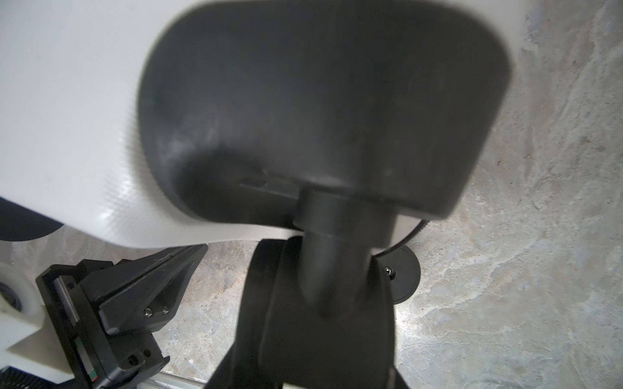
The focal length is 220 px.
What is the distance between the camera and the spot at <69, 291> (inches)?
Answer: 6.4
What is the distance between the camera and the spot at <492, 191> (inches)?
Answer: 8.5
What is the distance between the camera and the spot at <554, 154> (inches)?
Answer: 7.9
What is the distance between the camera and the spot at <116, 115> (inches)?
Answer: 2.0
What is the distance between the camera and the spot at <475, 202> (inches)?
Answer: 8.7
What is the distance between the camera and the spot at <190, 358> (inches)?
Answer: 12.8
